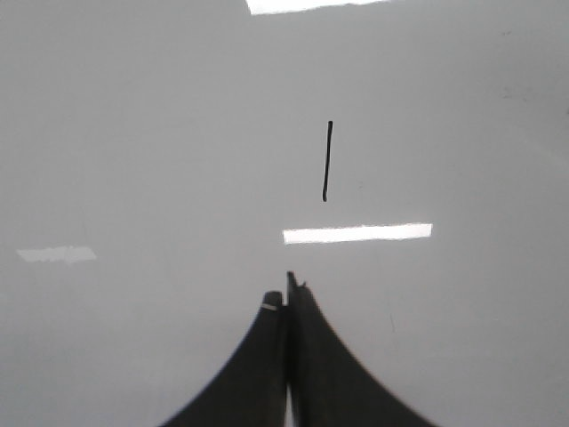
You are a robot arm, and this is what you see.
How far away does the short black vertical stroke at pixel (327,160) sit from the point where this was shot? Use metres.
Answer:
Approximately 0.380 metres.
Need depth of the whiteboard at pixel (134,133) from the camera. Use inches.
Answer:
Approximately 15.8 inches.
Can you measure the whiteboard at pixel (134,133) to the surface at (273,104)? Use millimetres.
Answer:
Approximately 129 millimetres.
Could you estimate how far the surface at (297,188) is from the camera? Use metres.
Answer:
Approximately 0.377 metres.
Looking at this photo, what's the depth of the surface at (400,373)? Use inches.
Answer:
Approximately 13.6 inches.
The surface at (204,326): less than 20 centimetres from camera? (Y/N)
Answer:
N.
